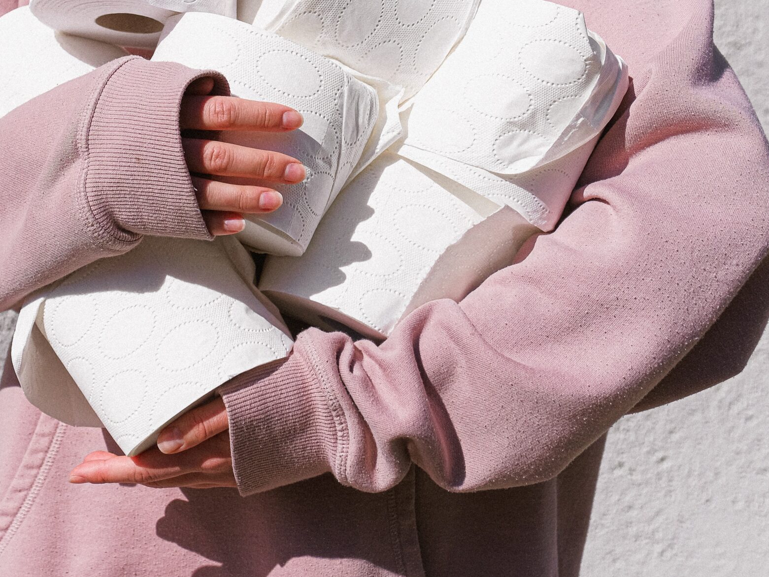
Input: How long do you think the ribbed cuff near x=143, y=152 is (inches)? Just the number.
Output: 3.5
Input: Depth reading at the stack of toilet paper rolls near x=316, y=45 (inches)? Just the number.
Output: 32.0
